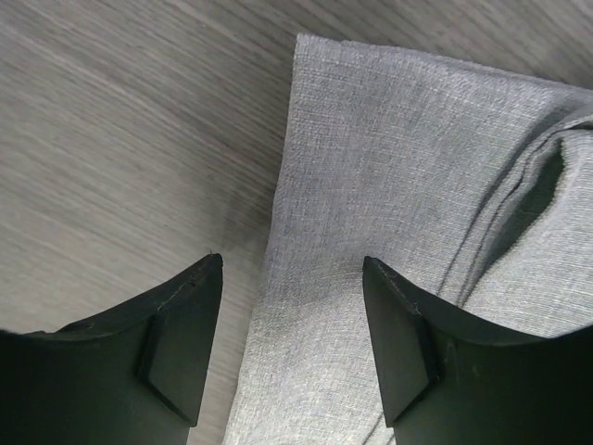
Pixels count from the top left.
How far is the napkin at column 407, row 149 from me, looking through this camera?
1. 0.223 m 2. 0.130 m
2. 0.130 m
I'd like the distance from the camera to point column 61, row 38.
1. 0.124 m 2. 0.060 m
1. 0.124 m
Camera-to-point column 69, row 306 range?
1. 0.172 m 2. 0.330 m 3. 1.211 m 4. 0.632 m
1. 0.172 m
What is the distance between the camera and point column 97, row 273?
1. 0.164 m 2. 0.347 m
1. 0.164 m
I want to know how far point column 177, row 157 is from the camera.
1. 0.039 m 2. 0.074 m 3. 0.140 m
3. 0.140 m
